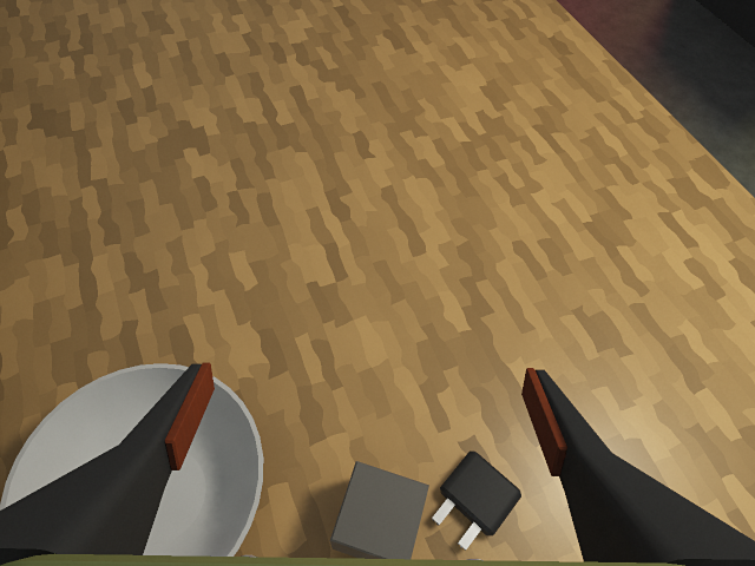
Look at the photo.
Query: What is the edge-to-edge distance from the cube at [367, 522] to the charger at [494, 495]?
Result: 1 centimeter.
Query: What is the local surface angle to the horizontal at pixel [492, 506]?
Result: 0°.
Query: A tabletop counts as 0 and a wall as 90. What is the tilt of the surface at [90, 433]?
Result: 53°.
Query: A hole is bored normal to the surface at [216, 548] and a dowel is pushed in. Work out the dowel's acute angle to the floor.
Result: 38°.
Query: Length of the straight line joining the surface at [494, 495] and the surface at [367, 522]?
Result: 9 centimeters.
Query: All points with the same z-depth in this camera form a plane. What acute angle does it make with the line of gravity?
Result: 58°.
